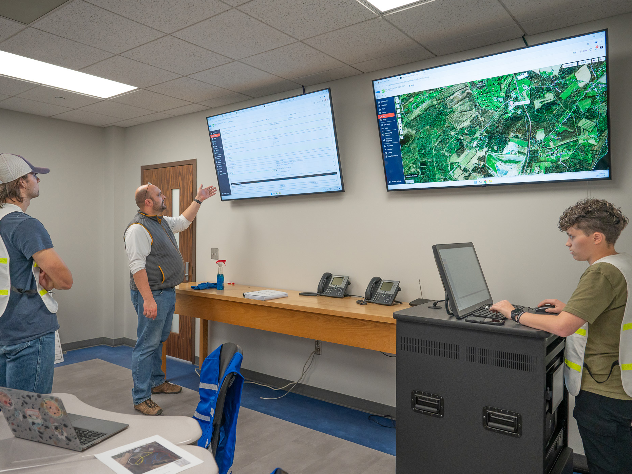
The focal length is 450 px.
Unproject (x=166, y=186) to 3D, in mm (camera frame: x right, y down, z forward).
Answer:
(-1711, -575, 5018)

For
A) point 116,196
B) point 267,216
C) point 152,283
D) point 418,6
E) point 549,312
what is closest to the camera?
point 549,312

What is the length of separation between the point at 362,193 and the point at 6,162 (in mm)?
2377

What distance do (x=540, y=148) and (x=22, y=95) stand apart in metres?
4.40

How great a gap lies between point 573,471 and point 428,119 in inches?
86.9

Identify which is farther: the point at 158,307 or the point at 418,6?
the point at 158,307

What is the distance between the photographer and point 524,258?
288 centimetres

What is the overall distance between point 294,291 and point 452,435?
7.09 feet

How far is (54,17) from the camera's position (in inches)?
101

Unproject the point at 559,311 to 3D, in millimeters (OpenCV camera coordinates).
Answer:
(1117, 341, 2085)

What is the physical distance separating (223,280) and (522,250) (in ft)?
8.05

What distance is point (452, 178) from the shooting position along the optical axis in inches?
118

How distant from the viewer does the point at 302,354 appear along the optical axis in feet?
12.8

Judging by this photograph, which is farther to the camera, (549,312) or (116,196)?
(116,196)

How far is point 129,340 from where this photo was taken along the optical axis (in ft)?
17.8

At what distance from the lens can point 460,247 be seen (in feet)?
7.49

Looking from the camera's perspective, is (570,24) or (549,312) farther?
(570,24)

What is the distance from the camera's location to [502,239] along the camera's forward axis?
2964mm

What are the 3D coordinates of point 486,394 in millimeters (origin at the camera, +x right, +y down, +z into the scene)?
(704, 649, 1865)

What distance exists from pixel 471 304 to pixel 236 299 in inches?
78.4

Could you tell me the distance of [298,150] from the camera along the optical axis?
3653 millimetres

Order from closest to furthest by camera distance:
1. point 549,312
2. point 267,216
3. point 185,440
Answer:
1. point 185,440
2. point 549,312
3. point 267,216

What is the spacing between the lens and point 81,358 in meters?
4.85
